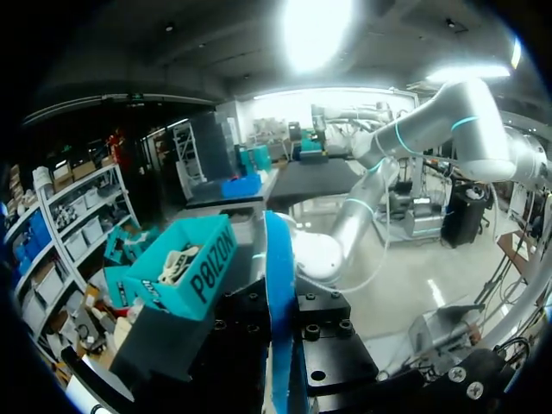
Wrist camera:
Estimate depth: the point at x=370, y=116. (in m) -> 1.00
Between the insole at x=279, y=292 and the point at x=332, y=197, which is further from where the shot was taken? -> point at x=332, y=197
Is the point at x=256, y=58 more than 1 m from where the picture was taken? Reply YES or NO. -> YES.
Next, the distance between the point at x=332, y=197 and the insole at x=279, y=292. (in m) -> 1.22
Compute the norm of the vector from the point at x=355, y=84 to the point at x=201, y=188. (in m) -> 4.99
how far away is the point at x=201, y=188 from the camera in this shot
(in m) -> 1.89
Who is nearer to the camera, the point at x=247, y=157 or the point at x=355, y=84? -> point at x=247, y=157
